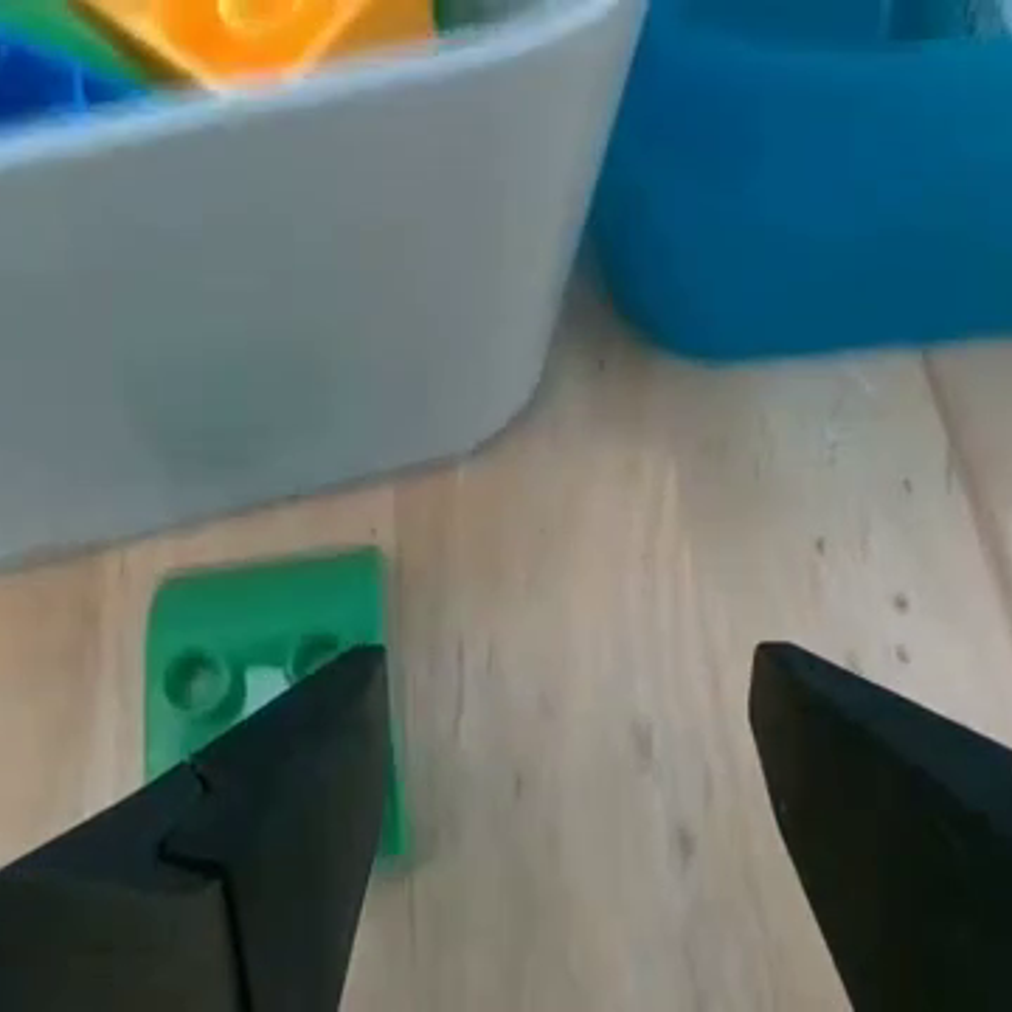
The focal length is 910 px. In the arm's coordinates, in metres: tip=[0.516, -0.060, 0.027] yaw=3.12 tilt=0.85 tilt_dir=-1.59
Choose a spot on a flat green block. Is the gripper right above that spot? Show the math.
Flat green block: pixel (248, 670)
Spot straight below the gripper: (549, 732)
Gap right in the picture: about -0.041 m
Gap up in the picture: about 0.005 m
Picture right, in the arm's axes = (cos(yaw), sin(yaw)) = (cos(3.12), sin(3.12)) = (-1.000, 0.022)
Picture up, in the arm's axes = (-sin(yaw), cos(yaw)) = (-0.022, -1.000)
Move = gap right * picture right + gap up * picture up = -0.041 * (-1.000, 0.022) + 0.005 * (-0.022, -1.000) = (0.041, -0.006) m
Target = tip + move = (0.516, -0.060) + (0.041, -0.006) = (0.557, -0.066) m
Length of the move = sqrt(0.041^2 + (-0.006)^2) = 0.041 m
Lined up (within 0.02 m)? 0.041 >= 0.02, so no
